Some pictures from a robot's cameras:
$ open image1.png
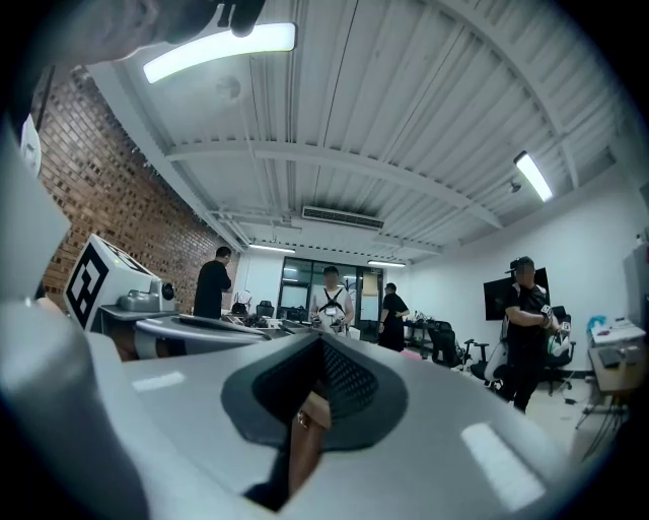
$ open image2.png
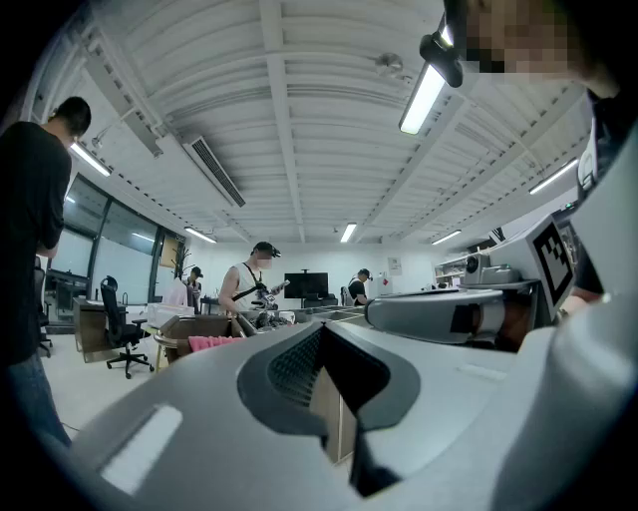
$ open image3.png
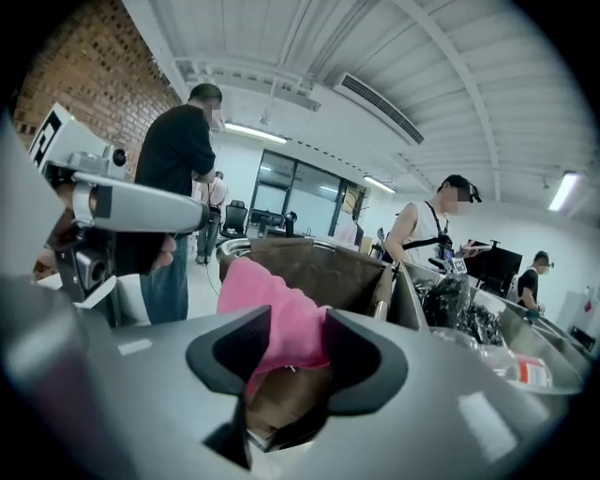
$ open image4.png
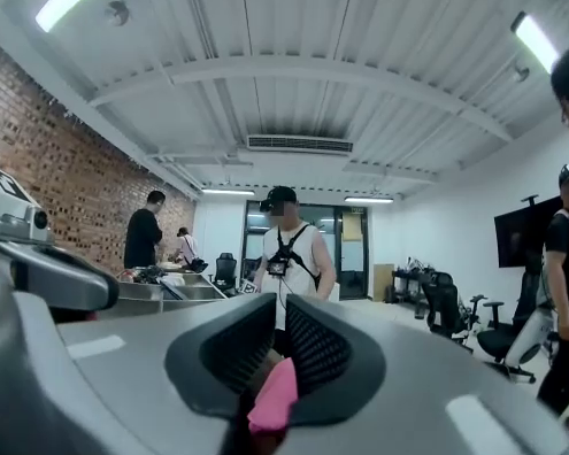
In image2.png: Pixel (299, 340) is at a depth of 0.08 metres.
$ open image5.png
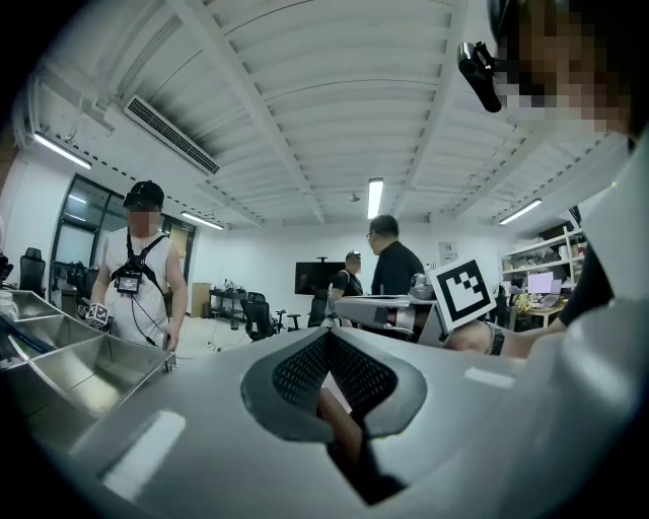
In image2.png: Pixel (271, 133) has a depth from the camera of 1.60 metres.
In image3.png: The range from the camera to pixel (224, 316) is 0.07 metres.
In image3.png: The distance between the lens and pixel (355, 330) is 0.06 metres.
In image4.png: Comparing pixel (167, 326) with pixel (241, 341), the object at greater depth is pixel (241, 341).
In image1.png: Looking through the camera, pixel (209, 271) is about 1.59 metres away.
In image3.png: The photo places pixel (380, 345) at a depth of 0.05 metres.
